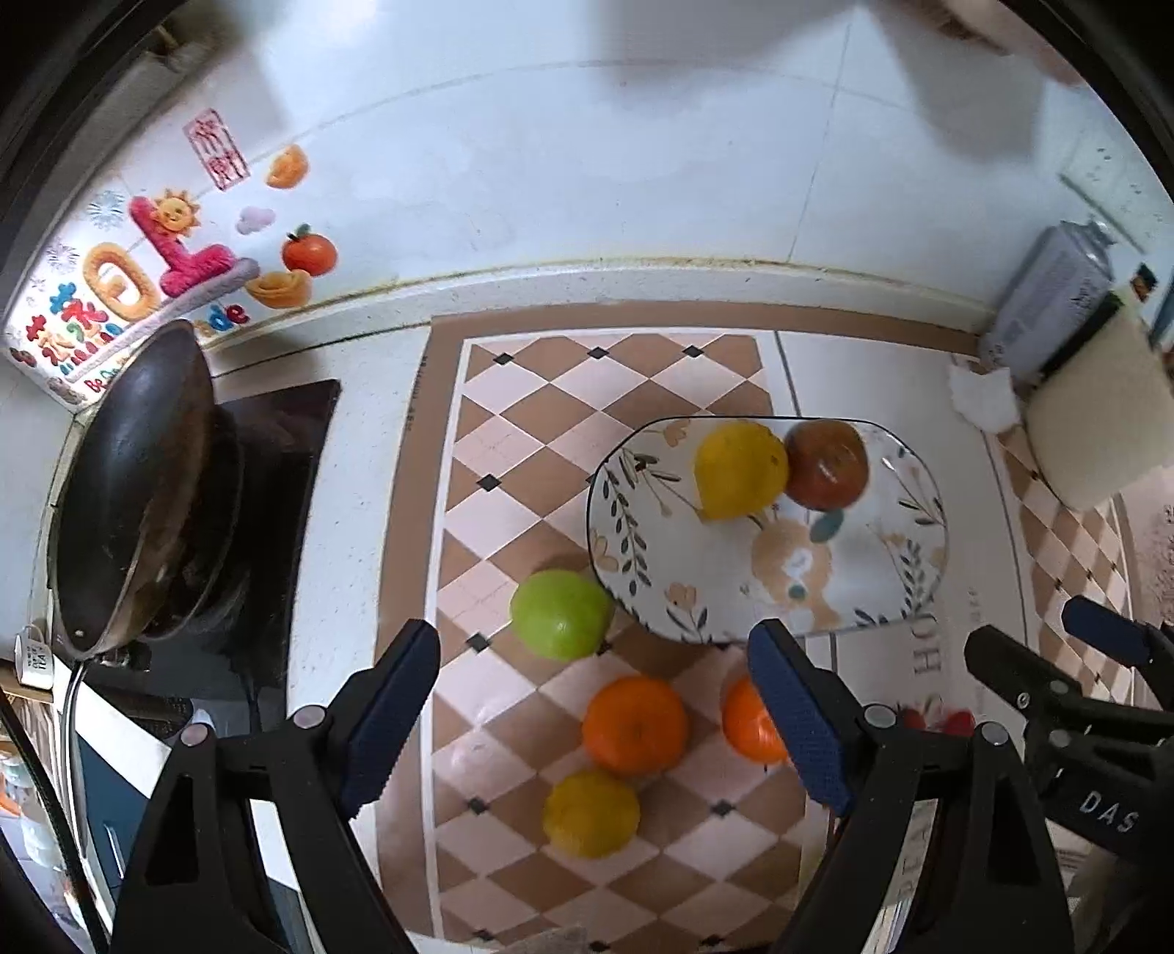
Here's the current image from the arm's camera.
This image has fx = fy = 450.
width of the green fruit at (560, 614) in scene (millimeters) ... 59
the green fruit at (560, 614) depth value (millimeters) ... 251
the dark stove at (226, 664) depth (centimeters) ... 28.8
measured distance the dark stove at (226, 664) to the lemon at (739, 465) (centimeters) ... 45.6
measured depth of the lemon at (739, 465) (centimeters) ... 26.0
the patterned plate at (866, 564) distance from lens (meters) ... 0.285
